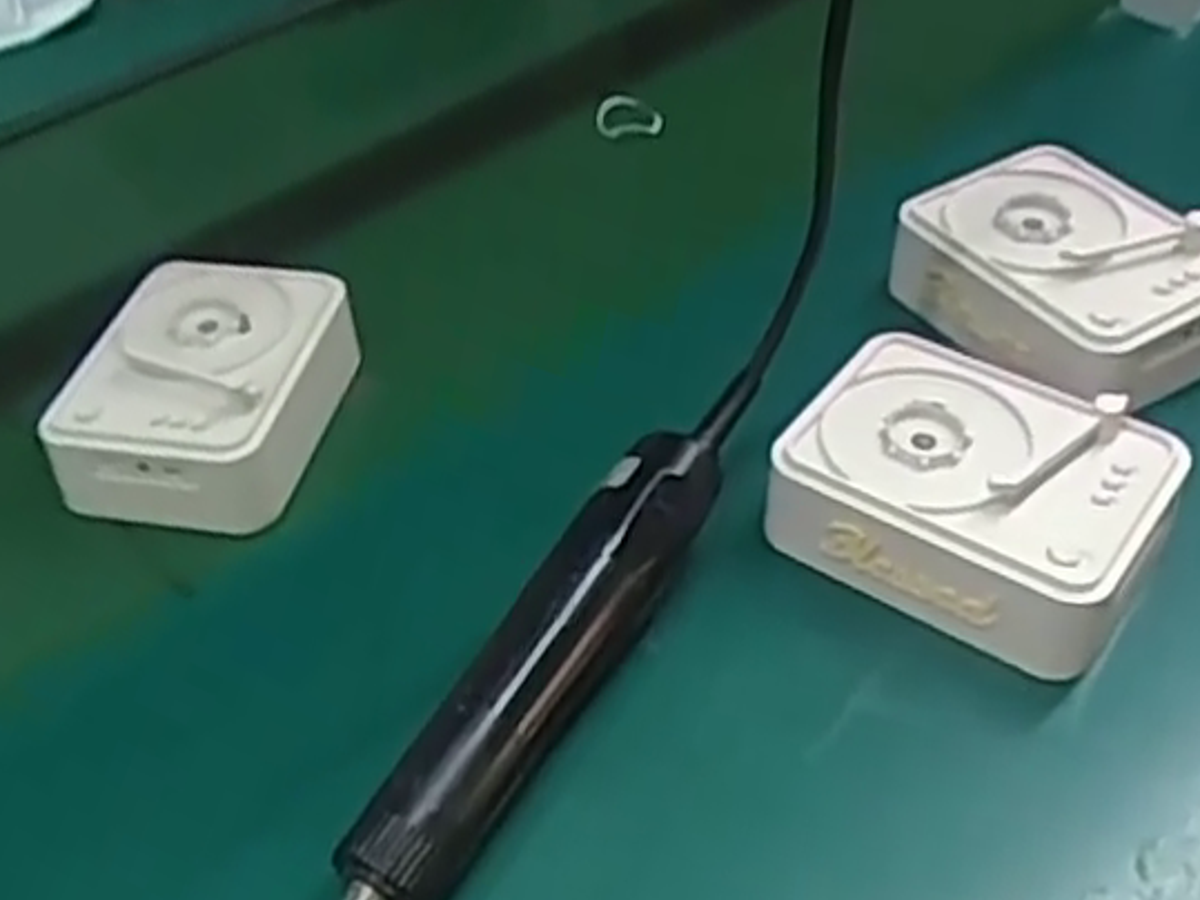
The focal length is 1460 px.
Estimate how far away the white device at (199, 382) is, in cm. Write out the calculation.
Endpoints: (53, 397), (343, 397)
Actual size ≈ 12.6 cm
Size in the image = 343 - 53 = 290 px
Depth = focal length * actual size / size in the image = 1460 * 12.6 / 290 = 63.4 cm
